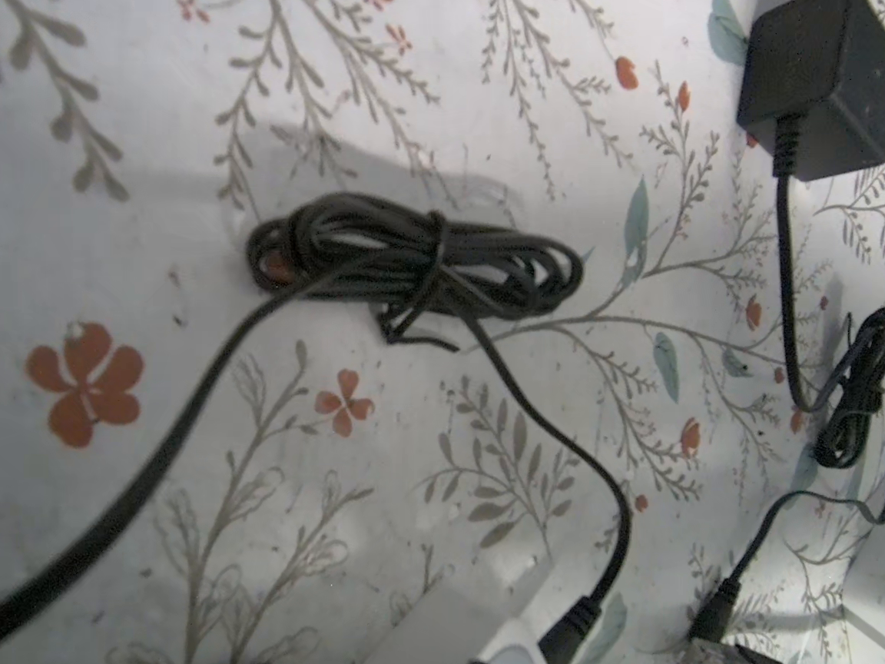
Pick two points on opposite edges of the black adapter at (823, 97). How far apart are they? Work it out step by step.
True span ≈ 5.7 cm
Opposite edges: (780, 6), (858, 169)
Span in the image = √((858 − 780)² + (169 − 6)²) = 181 px
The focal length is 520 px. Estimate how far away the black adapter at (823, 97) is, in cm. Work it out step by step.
Distance from the camera = focal length × true span / span in the image = 520 × 5.7 / 181 = 16.4 cm
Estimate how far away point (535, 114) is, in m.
0.124
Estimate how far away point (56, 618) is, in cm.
8.2
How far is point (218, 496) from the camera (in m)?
0.093
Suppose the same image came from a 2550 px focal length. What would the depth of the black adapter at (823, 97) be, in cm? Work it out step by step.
Distance from the camera = focal length × true span / span in the image = 2550 × 5.7 / 181 = 80.3 cm
